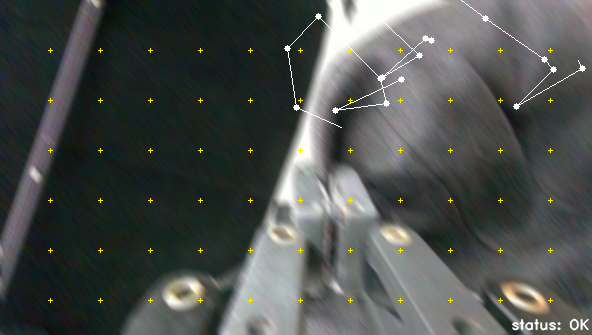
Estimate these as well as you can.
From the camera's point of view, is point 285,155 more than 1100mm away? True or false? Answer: True.
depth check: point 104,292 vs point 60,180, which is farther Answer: Point 104,292.
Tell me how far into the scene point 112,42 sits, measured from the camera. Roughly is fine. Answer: 961mm.
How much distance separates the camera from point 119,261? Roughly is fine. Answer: 1128mm.
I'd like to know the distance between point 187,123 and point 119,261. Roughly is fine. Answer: 577mm.
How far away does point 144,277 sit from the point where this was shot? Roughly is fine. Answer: 1192mm.
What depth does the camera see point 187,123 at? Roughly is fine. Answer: 1147mm.
